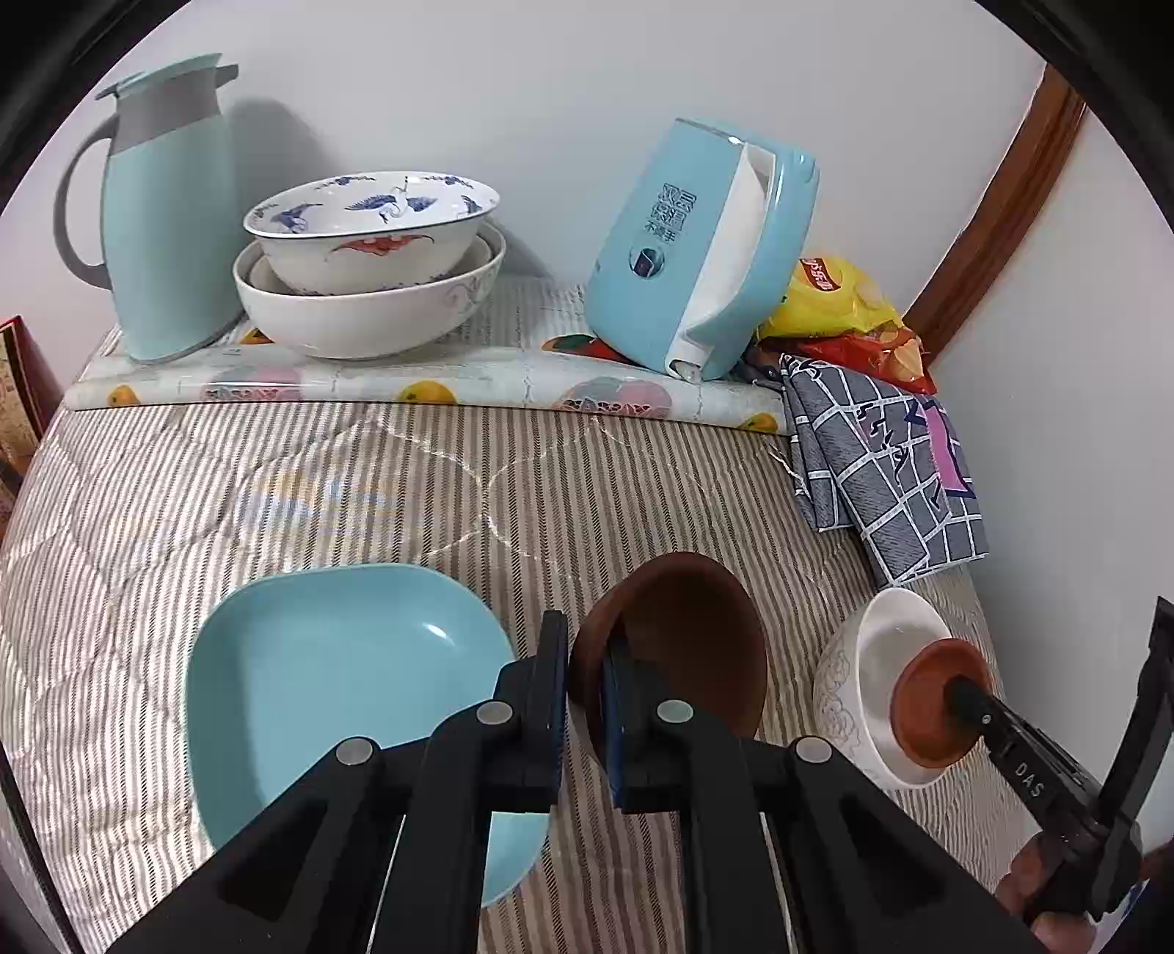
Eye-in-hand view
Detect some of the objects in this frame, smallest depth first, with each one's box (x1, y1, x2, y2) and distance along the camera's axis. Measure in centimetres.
- light blue square plate: [186, 564, 549, 904], 15.6 cm
- white bowl: [813, 588, 951, 790], 17.9 cm
- white bowl: [244, 171, 500, 294], 18.3 cm
- white bowl: [233, 221, 506, 360], 21.7 cm
- gray patterned cloth: [781, 354, 988, 586], 31.5 cm
- red snack bag: [762, 323, 937, 395], 34.8 cm
- yellow snack bag: [757, 256, 903, 339], 35.8 cm

